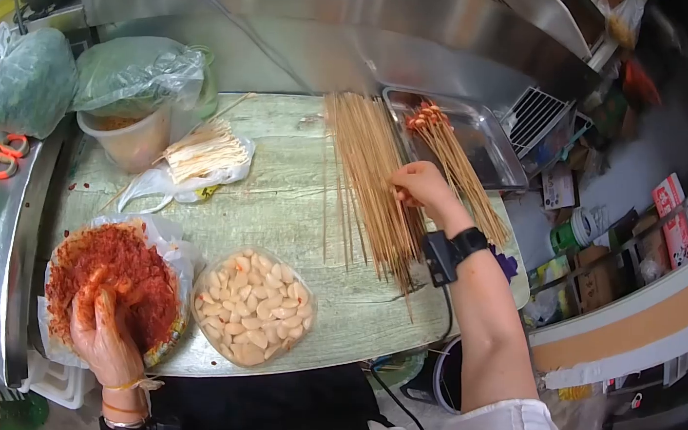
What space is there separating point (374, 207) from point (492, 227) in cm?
23.4

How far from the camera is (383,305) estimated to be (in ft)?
1.55

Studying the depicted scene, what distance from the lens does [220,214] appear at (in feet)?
1.49

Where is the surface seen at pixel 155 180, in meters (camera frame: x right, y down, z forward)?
(-0.309, -0.054, 0.424)

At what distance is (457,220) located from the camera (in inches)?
15.24

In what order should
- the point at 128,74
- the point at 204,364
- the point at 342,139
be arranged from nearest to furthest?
the point at 128,74 < the point at 204,364 < the point at 342,139

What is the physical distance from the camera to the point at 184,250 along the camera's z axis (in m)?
0.34

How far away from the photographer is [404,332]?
1.538ft

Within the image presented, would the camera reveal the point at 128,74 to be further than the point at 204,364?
No

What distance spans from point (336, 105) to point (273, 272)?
42.0 centimetres

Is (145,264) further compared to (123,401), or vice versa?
(145,264)

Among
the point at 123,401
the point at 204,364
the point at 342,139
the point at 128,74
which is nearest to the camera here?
the point at 123,401

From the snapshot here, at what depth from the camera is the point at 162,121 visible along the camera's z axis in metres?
0.38

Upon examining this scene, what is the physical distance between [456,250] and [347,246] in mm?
192

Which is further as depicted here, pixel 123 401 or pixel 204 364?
pixel 204 364

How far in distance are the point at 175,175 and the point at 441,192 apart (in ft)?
1.33

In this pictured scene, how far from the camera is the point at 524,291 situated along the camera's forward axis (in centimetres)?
58.8

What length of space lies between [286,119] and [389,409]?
0.92 meters

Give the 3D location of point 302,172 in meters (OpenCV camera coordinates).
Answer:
(-0.075, -0.077, 0.539)

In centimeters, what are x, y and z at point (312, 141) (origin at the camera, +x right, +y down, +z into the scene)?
(-6.0, -14.7, 58.5)

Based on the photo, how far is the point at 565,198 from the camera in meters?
2.04

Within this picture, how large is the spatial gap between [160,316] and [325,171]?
37.6 cm

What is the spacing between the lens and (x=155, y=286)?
1.120ft
